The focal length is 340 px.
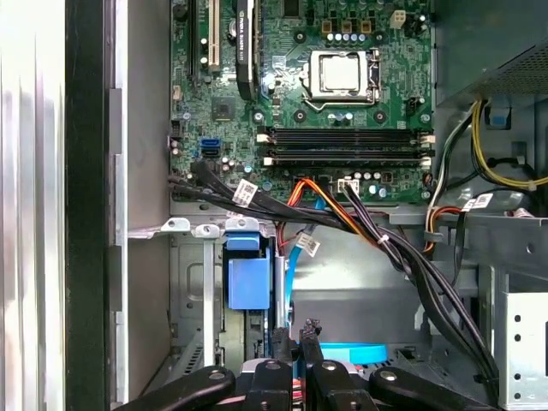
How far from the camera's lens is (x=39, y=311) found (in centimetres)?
33.1

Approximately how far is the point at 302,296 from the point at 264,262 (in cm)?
17.1

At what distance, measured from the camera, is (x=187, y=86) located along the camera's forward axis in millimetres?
314

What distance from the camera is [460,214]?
259mm

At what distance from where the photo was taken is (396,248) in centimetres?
26.5

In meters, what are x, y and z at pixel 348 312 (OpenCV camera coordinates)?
(0.073, 0.102, 0.335)

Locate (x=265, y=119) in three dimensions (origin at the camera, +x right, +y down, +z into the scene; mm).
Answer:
(-8, -83, 315)

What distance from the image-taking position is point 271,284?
18.4 centimetres

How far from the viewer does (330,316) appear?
0.33 metres

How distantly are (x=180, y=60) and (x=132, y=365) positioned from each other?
0.848 feet

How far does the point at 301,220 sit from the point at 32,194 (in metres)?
0.27

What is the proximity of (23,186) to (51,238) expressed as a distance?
0.06 m

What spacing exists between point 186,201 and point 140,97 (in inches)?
4.22

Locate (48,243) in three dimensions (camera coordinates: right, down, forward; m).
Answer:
(-0.223, 0.034, 0.331)

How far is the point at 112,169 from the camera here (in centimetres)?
16.2

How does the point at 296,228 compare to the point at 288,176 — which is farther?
the point at 288,176

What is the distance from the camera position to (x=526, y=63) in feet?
0.76

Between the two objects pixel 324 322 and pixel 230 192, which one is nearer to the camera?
pixel 230 192

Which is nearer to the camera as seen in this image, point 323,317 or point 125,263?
point 125,263

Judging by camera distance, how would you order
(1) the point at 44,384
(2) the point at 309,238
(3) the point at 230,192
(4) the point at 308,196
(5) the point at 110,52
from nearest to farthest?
(5) the point at 110,52, (3) the point at 230,192, (2) the point at 309,238, (4) the point at 308,196, (1) the point at 44,384

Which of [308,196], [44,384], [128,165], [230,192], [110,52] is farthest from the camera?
[44,384]

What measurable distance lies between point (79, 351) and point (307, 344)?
0.11 metres

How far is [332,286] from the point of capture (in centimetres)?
33.5
